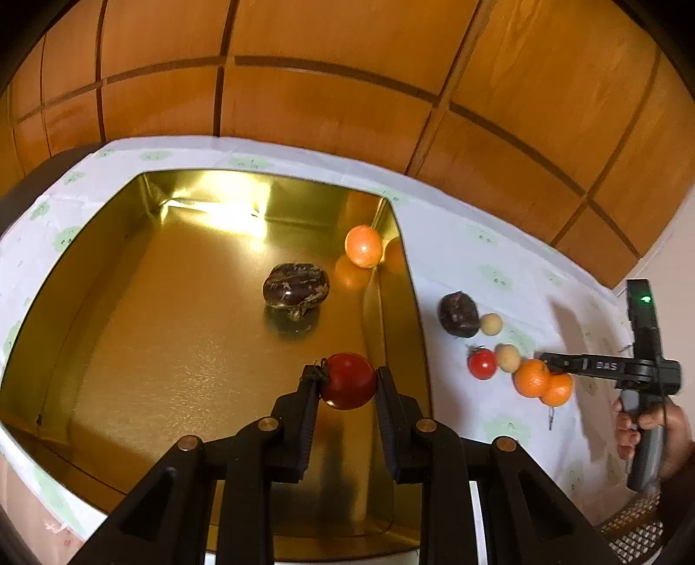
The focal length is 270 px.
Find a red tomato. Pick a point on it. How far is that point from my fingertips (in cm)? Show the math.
Where the fingertips would meet: pixel (344, 372), depth ≈ 13.1 cm
Red tomato: pixel (348, 383), depth ≈ 10.9 cm
Ahead = object depth − fingertip depth = 10.9 − 13.1 = -2.2 cm
Right of the fingertips ≈ 0.1 cm
Down from the fingertips ≈ -0.1 cm
Total distance = √(ahead² + right² + down²) = √((-2.2)² + 0.1² + (-0.1)²) = 2.2 cm
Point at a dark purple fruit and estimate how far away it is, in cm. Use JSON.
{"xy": [296, 287], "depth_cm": 17.0}
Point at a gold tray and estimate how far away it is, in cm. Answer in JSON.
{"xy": [130, 304], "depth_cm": 16.8}
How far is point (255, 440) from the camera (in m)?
0.068
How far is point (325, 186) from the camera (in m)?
0.239
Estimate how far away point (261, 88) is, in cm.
33.2
